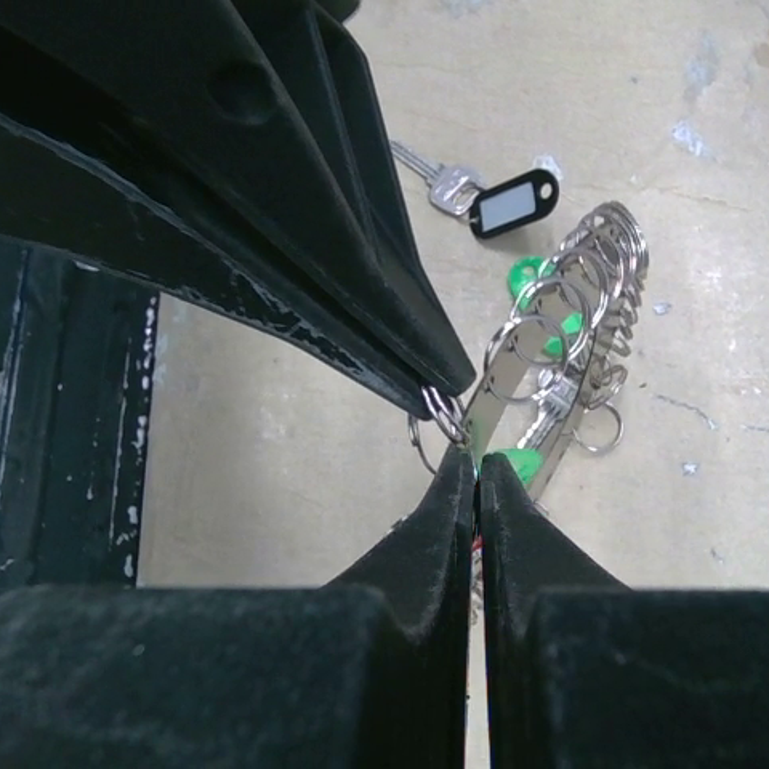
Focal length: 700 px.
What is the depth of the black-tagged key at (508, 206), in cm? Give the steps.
Real size ~ 4.3 cm
Edges: (470, 223), (558, 185)
Size in pixels = sqrt((558 - 470)**2 + (223 - 185)**2) = 96 px
Depth = focal length * real size / size in pixels = 700 * 4.3 / 96 = 31.4 cm
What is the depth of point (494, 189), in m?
0.31
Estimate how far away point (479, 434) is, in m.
0.17
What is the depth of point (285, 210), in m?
0.11
